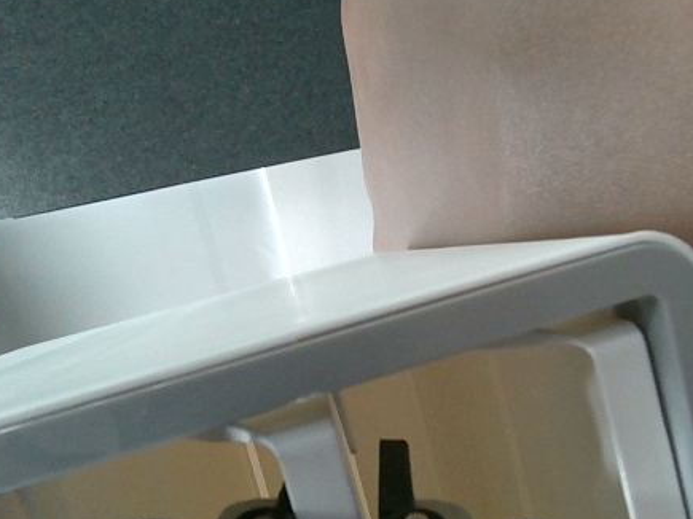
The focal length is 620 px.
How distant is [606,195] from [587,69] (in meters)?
0.04

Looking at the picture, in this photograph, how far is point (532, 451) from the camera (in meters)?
0.23

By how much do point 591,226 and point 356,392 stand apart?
0.294 feet

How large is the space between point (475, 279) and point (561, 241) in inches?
1.63

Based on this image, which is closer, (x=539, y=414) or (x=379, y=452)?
(x=379, y=452)

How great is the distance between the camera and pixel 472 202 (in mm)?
284

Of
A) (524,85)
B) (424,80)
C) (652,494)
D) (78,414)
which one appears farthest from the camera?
(424,80)

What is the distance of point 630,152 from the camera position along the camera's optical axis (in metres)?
0.15

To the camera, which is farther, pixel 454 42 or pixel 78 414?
pixel 454 42

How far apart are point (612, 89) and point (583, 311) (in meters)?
0.07

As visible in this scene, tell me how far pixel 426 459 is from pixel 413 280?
0.904 feet

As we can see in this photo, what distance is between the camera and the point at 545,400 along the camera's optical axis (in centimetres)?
16.1

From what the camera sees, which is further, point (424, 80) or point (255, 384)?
point (424, 80)

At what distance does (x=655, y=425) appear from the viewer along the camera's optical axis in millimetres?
125

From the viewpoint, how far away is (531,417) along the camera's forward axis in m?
0.22

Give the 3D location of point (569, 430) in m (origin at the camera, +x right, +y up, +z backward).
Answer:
(0.055, -0.043, -0.149)

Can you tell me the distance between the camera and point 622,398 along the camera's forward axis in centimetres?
12.5

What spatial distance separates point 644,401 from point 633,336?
1.4cm

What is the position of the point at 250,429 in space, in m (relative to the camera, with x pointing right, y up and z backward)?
(-0.017, -0.031, -0.114)

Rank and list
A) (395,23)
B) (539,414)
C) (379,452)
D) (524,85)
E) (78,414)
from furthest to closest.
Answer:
1. (395,23)
2. (524,85)
3. (539,414)
4. (379,452)
5. (78,414)

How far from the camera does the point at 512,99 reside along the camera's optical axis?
0.717 feet

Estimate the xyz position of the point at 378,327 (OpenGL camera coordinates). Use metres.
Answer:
(0.006, -0.012, -0.110)

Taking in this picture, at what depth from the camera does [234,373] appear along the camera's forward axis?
108 millimetres
